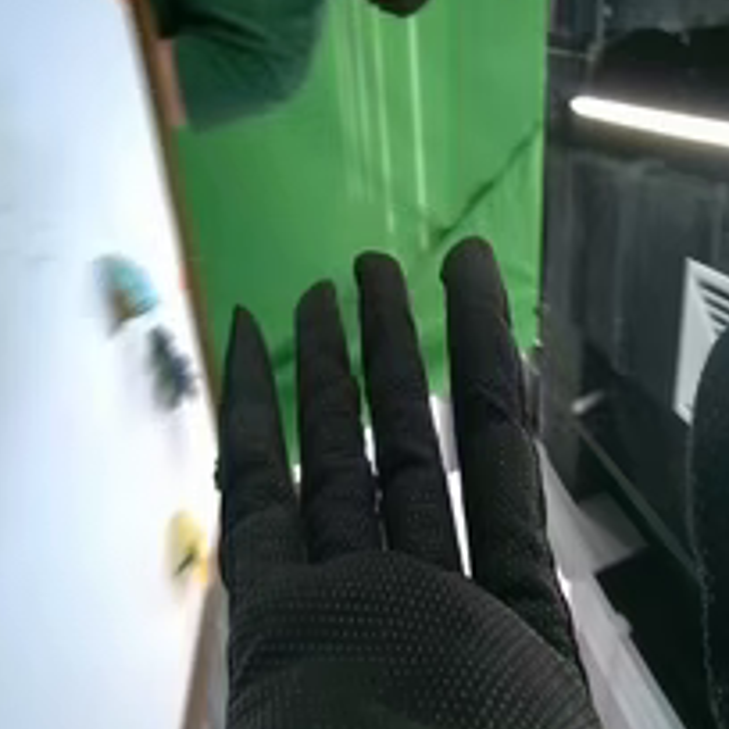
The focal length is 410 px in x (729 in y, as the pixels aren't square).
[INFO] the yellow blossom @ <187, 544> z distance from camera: 1.2 feet
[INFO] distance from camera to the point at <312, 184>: 4.7 feet
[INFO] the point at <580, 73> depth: 9.2 feet
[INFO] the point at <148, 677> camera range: 0.9 feet
